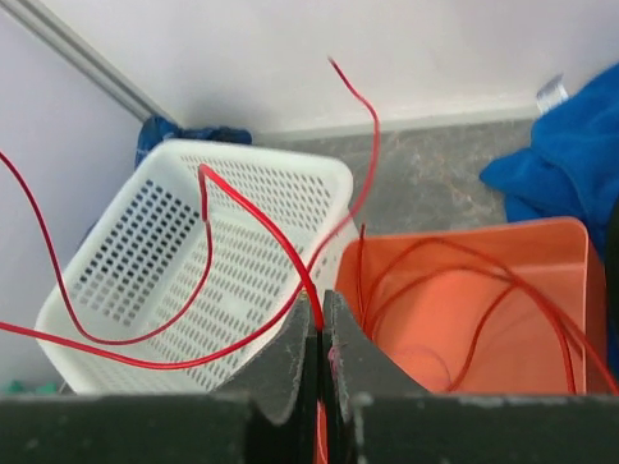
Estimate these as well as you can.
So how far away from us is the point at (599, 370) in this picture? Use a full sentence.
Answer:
The point at (599, 370) lies at roughly 25.9 cm from the camera.
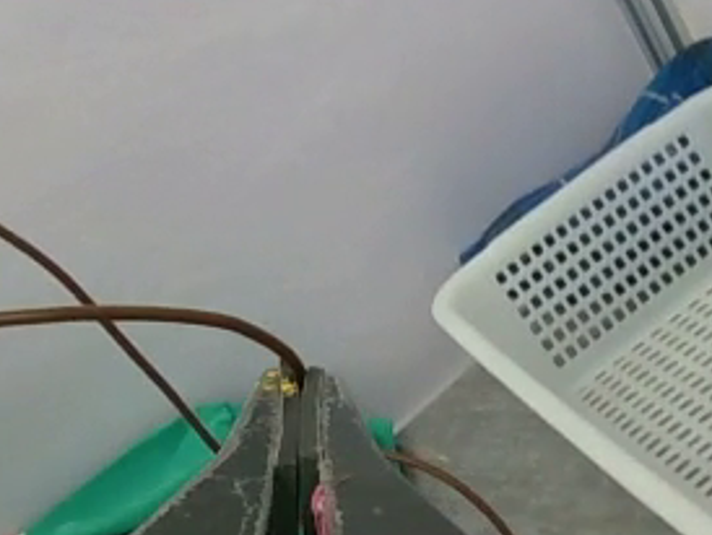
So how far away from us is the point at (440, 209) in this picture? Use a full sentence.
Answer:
The point at (440, 209) lies at roughly 84.0 cm from the camera.
